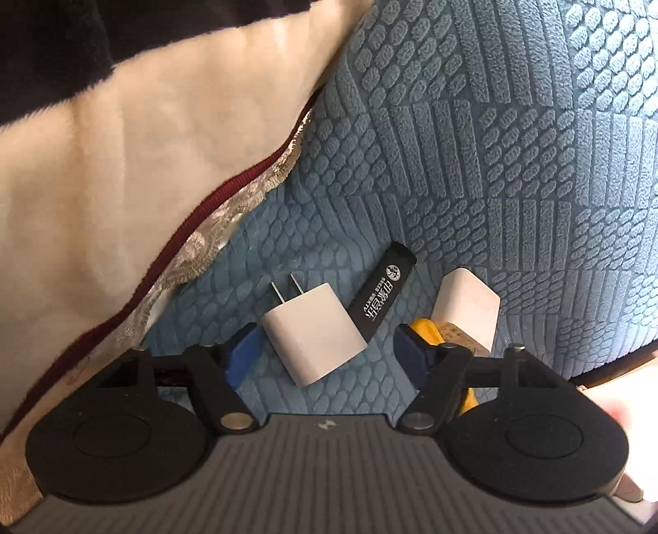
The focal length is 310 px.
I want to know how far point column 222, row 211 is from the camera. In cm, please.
14.4 cm, roughly.

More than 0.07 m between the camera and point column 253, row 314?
yes

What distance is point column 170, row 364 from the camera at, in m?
That's 0.084 m.

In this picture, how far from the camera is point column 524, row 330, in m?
Close to 0.235 m.

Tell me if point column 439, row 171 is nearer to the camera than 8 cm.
no

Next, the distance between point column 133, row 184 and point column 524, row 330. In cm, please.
They're about 29.8 cm apart.

